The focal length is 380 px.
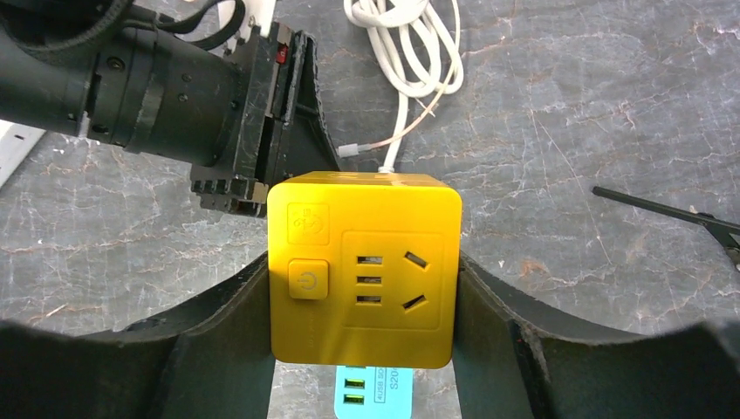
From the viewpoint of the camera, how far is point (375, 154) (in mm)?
293

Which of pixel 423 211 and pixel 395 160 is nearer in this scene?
pixel 423 211

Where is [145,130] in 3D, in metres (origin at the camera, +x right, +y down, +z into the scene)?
(-0.097, -0.035, 0.162)

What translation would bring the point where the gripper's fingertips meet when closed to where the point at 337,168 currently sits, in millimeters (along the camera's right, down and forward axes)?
(-17, -43, 79)

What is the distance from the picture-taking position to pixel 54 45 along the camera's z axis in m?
0.13

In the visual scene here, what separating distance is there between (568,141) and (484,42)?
10.3cm

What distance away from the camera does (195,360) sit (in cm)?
6.9

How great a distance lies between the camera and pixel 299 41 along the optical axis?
19.4 cm

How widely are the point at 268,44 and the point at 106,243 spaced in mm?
223

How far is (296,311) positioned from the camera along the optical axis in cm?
11.7

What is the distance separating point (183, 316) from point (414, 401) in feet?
0.73

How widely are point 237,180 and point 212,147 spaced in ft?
0.08

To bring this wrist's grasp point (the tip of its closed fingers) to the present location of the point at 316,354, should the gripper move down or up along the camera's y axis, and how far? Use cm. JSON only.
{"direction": "down", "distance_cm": 2.9}

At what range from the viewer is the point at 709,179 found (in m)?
0.27

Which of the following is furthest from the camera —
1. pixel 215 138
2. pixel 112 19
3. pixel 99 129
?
pixel 215 138

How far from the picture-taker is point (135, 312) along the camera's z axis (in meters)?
0.28

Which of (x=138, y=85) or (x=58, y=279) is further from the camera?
(x=58, y=279)

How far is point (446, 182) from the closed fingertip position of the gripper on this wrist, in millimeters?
154

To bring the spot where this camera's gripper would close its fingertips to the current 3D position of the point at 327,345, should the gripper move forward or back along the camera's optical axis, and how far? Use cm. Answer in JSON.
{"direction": "back", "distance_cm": 3.0}

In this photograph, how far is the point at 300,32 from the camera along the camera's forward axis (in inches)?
7.61

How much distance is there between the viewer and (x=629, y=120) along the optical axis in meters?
0.28

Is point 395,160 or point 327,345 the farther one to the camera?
point 395,160

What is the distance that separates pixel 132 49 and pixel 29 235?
0.25m

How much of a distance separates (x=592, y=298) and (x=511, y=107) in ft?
0.50

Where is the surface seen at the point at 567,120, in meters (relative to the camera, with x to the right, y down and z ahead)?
(0.153, -0.069, 0.288)

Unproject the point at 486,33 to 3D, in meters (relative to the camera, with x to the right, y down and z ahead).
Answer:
(0.096, -0.144, 0.304)

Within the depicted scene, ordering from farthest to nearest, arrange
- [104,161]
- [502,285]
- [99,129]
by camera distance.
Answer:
[104,161]
[99,129]
[502,285]
